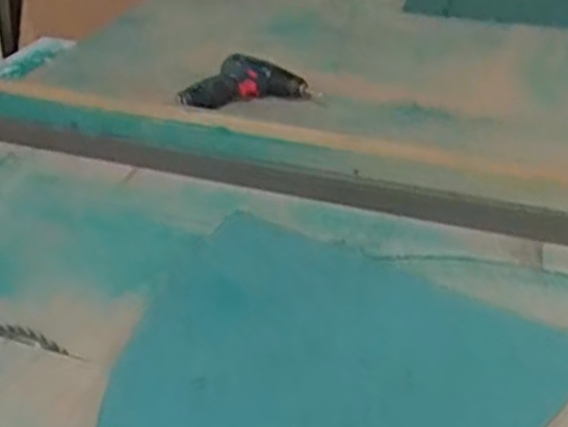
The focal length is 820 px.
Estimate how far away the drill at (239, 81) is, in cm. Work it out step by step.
Edges: (177, 95), (308, 83)
Actual size: about 20.5 cm
Size in the image = sqrt((308 - 177)^2 + (95 - 83)^2) = 132 px
Depth = focal length * actual size / size in the image = 820 * 20.5 / 132 = 127.3 cm
